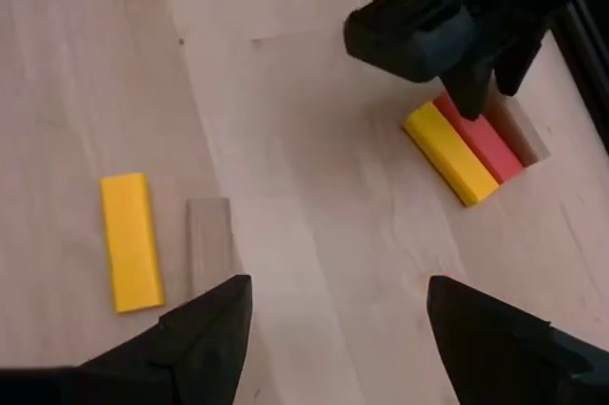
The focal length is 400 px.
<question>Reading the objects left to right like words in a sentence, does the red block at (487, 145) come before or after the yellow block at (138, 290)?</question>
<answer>after</answer>
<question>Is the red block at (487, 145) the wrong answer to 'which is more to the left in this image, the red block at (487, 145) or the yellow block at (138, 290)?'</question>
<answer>yes</answer>
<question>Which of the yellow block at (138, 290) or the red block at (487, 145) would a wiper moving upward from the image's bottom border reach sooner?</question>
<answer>the yellow block</answer>
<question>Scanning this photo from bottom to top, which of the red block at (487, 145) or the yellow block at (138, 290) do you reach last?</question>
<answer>the red block</answer>
